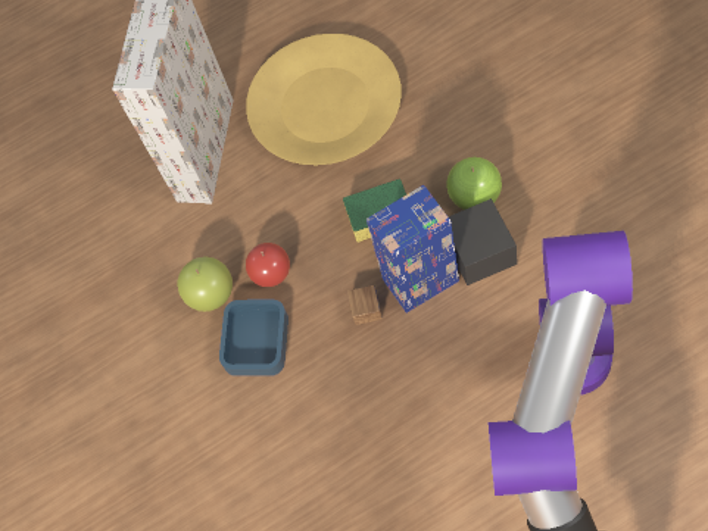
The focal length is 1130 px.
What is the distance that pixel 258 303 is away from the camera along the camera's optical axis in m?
1.58

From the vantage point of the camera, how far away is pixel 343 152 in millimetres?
1687

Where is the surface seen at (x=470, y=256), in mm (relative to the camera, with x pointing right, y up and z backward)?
(157, 12, -1532)

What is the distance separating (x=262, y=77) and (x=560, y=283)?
76.8 cm

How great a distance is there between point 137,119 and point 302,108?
0.32m

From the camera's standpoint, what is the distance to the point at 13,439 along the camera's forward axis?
1.57 meters

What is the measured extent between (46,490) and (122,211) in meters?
0.44

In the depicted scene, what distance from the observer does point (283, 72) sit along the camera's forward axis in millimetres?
1774

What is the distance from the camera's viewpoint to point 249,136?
1.74 meters

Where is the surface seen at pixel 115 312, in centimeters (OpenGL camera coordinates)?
(-34.8, -6.9, -164.1)

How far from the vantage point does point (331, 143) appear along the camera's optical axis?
1710 mm

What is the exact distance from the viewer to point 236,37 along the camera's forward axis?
183.3 cm

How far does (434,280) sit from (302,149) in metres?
0.32

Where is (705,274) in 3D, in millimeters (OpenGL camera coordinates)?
(473, -12, -1538)

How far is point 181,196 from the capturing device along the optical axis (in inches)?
66.54

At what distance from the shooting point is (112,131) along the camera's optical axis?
1.79 m

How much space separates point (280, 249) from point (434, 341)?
25.3 centimetres
